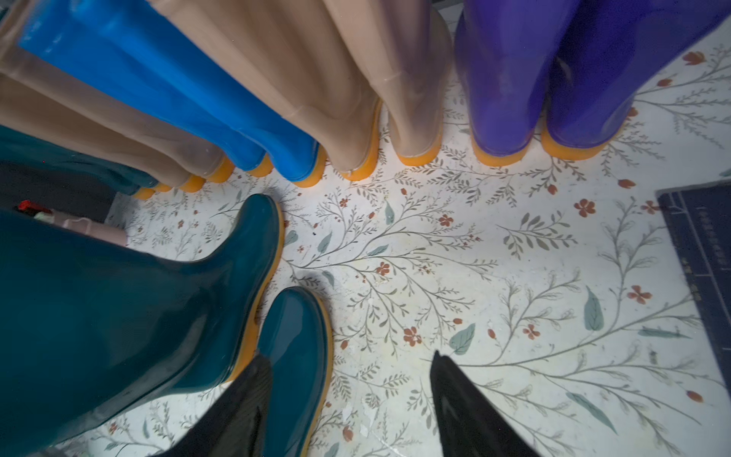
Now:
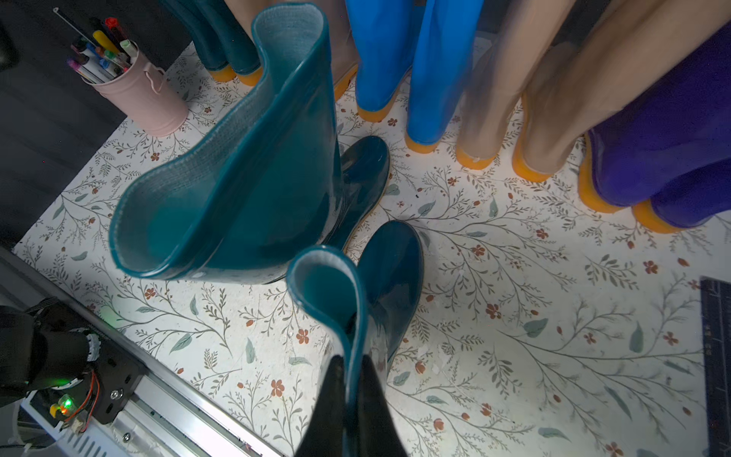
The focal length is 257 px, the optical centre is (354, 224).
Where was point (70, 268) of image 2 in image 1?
hidden
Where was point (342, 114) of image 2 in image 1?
[239, 180]
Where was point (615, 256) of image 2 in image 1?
[536, 212]
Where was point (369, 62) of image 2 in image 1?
[206, 136]
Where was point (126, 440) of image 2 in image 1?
out of view
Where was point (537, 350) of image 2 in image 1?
[471, 370]
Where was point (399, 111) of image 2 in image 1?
hidden
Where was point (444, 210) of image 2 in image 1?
[341, 238]
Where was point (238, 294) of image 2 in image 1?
[177, 403]
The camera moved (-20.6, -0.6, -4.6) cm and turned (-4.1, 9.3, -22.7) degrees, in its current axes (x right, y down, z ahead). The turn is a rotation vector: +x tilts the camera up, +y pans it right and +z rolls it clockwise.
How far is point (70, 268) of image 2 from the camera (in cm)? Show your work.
Same point in image 1: hidden, so can't triangulate
Estimated depth ~ 41.4 cm
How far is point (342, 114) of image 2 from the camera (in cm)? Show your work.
Same point in image 1: (239, 180)
Lens distortion: small, but non-square pixels can throw off triangulation
Estimated depth ~ 46.4 cm
